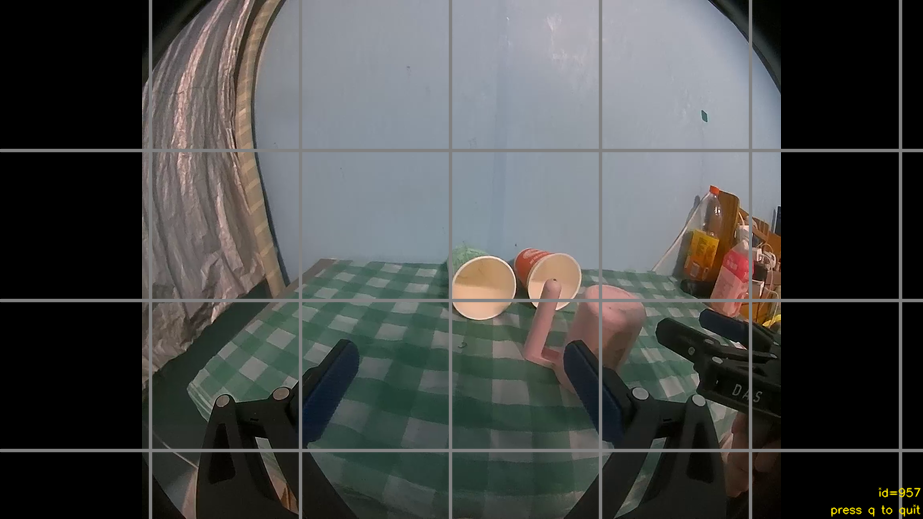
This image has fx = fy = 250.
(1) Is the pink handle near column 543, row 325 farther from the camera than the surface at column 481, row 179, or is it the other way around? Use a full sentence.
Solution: Of the pink handle near column 543, row 325 and the surface at column 481, row 179, the one with the larger depth is the surface at column 481, row 179.
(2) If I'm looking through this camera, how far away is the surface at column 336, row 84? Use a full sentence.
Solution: The surface at column 336, row 84 is at a depth of 33.5 cm.
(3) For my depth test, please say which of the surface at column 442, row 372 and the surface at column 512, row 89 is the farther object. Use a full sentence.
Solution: From the camera's viewpoint, the farther of the surface at column 442, row 372 and the surface at column 512, row 89 is the surface at column 512, row 89.
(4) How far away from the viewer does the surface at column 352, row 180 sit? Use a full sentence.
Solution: The camera depth at the surface at column 352, row 180 is 41.9 cm.
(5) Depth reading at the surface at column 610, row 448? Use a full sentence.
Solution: The distance between the lens and the surface at column 610, row 448 is 13.8 cm.
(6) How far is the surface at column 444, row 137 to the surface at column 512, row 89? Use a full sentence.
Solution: As the crow flies, the surface at column 444, row 137 to the surface at column 512, row 89 is 15.5 cm.
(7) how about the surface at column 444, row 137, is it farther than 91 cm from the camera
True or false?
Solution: False
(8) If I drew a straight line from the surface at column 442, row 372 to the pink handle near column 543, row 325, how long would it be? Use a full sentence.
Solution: The pink handle near column 543, row 325 lies at a distance from the surface at column 442, row 372 of about 11.1 cm.
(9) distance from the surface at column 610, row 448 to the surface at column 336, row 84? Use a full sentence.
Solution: distance from the surface at column 610, row 448 to the surface at column 336, row 84 is roughly 66.8 cm
